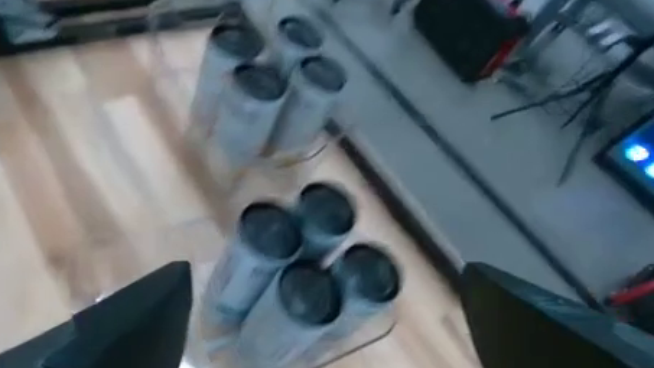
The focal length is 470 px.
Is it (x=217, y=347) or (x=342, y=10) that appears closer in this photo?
(x=217, y=347)

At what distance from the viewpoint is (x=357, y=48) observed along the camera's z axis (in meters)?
2.449

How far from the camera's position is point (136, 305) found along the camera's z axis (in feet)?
0.250

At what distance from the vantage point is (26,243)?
436 millimetres

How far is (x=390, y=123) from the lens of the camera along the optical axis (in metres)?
2.172

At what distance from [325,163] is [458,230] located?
138.0cm

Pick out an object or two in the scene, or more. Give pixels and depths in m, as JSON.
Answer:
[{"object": "darker cans", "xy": [298, 266], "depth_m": 0.357}]

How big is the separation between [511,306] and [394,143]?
2.034 m

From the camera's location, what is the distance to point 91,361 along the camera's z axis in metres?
0.059

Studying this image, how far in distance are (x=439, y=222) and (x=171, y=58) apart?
1.445m

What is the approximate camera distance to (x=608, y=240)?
88.04 inches

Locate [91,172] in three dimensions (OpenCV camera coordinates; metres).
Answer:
(-0.269, -0.013, 0.510)

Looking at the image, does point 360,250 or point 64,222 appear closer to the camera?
point 360,250

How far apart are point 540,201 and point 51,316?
2185 millimetres

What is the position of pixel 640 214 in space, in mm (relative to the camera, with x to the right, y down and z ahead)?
(1548, 154, 2454)

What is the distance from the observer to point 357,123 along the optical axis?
2090mm

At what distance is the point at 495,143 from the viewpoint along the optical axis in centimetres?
236.3
